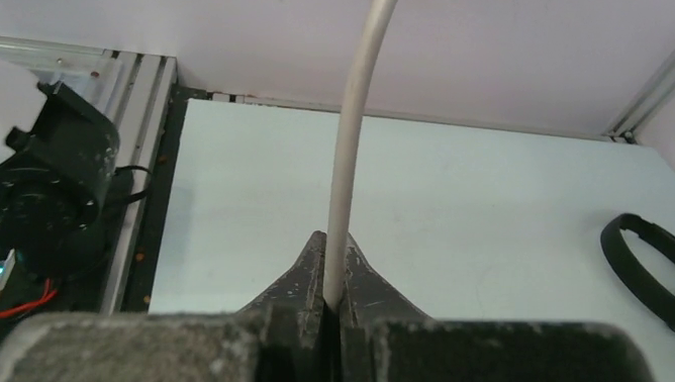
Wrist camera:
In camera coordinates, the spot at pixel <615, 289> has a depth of 47 centimeters.
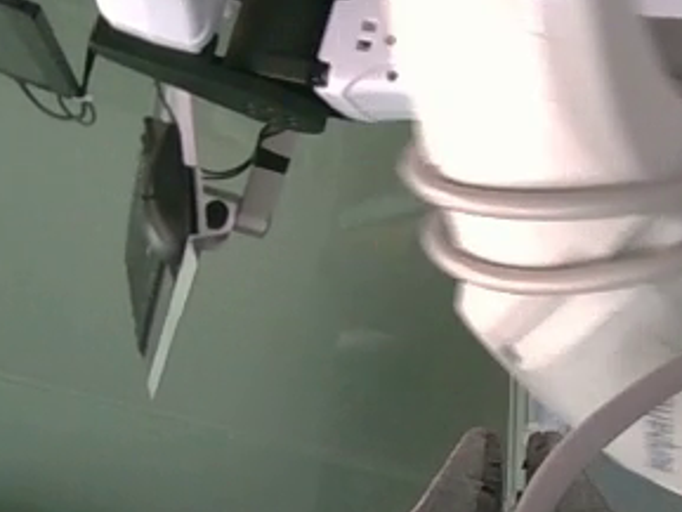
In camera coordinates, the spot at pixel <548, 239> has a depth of 16 centimeters.
